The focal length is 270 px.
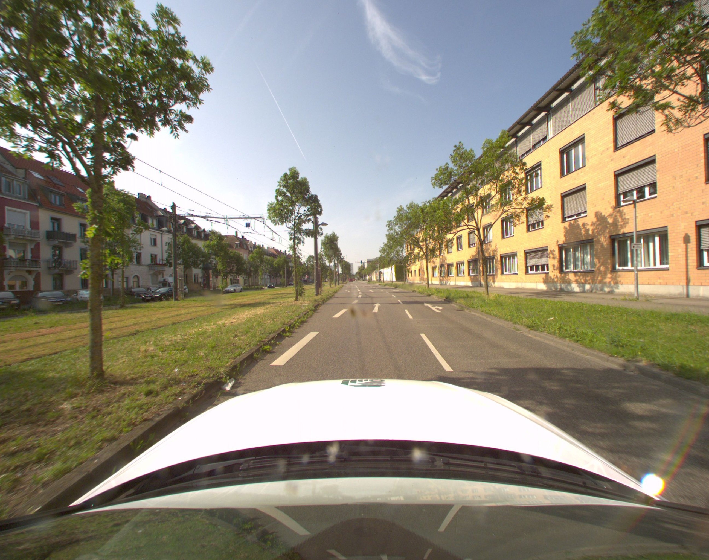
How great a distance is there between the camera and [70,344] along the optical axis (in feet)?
22.7

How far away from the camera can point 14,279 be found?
27683mm

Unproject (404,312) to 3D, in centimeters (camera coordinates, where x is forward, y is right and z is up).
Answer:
(1239, 209, -157)

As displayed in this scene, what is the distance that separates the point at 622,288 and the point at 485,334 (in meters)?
13.4

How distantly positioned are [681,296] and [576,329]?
10.7 metres

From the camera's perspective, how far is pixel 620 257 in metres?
15.3

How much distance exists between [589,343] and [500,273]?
23230 millimetres

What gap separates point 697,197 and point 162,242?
63.9 meters

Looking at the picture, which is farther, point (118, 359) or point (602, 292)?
point (602, 292)

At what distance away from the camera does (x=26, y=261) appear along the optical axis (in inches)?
1097

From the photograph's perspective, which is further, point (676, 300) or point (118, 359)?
point (676, 300)

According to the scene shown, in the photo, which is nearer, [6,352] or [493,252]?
[6,352]

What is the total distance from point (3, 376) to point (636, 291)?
74.4 feet

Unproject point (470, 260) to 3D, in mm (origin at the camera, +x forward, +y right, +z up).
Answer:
(33661, 14021, 2202)

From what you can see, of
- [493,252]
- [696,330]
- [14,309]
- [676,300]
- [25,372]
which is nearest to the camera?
[25,372]

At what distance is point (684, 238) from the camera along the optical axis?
12.0 metres

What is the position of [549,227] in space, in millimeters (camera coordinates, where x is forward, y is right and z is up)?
(19921, 14312, 3758)

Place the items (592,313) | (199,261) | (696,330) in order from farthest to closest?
(199,261), (592,313), (696,330)

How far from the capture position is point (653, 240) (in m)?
13.7

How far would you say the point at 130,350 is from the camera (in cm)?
573

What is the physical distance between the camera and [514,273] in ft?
82.2

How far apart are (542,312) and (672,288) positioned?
8376 mm

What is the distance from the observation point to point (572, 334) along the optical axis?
6.15m
